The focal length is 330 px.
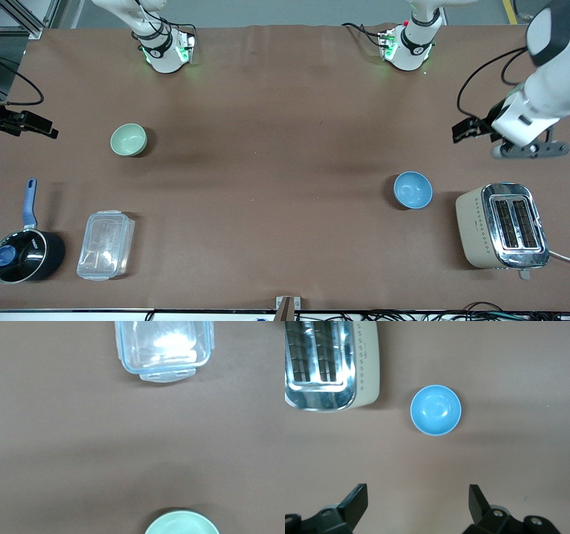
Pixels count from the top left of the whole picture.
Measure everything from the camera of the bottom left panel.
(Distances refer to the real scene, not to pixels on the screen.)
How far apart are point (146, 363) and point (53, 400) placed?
6.94 inches

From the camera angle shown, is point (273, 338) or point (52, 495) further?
point (52, 495)

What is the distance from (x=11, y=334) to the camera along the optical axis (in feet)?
1.855

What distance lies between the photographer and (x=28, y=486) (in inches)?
23.10

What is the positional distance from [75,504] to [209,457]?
0.833 feet

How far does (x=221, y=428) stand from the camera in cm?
54.8

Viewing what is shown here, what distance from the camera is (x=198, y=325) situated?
0.495 metres

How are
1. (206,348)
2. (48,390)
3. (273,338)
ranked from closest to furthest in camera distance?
(206,348)
(273,338)
(48,390)

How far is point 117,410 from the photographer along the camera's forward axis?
22.07 inches

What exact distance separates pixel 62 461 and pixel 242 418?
320mm

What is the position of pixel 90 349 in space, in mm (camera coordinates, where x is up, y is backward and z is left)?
(127, -556, 84)

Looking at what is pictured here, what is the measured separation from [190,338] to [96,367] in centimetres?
16.3

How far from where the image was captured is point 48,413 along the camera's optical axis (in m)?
0.572

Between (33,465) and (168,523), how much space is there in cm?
26.0

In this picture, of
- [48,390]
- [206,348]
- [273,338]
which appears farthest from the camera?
[48,390]

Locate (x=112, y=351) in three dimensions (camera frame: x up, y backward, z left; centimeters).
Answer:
(12.4, -55.3, 5.0)

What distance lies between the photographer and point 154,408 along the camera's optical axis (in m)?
0.555

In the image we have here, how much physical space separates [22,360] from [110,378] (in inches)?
5.99

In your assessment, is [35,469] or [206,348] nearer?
[206,348]

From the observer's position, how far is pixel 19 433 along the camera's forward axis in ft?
1.901

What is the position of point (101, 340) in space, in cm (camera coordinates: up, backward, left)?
(14.2, -55.3, 6.6)

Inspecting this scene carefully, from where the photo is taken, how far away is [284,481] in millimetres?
546

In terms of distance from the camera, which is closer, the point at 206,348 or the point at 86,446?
the point at 206,348
